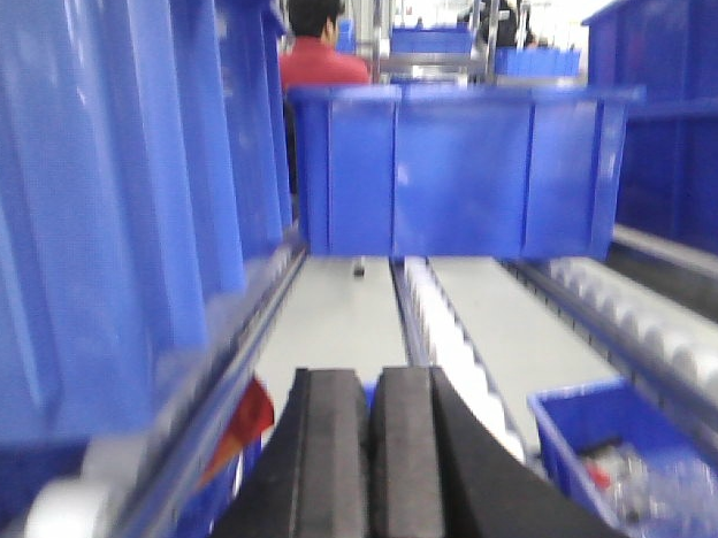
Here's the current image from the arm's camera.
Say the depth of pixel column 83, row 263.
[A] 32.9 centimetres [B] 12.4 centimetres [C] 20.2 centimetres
C
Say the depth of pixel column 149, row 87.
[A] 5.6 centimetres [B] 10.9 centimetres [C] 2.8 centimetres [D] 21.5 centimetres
D
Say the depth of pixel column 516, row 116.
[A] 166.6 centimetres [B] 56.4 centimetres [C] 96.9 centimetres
B
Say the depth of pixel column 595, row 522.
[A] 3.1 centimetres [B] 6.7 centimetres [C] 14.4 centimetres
B
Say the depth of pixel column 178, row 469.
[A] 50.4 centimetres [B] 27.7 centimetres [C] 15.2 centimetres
B
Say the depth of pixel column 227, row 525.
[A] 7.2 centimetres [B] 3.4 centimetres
A
